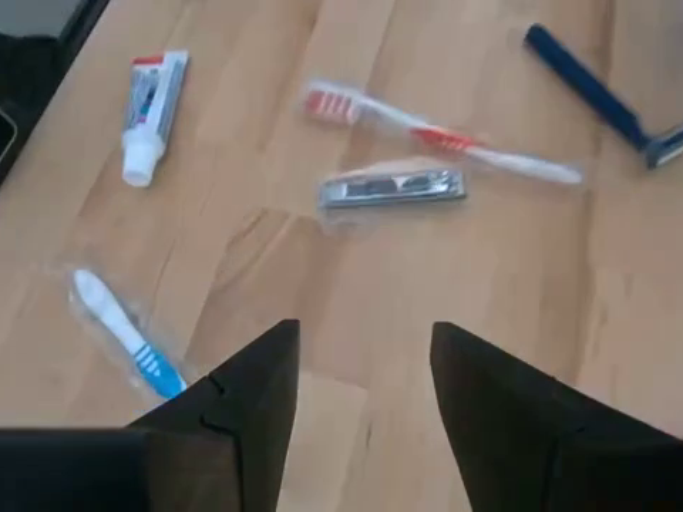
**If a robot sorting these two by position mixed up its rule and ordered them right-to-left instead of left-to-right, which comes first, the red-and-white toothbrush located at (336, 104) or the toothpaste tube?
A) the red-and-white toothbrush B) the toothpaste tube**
A) the red-and-white toothbrush

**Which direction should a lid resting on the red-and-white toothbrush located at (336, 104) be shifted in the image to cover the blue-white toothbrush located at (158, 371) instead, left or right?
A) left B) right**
A) left

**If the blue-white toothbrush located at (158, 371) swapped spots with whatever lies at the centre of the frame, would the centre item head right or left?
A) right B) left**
B) left

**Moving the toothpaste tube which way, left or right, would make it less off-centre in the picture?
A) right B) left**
A) right

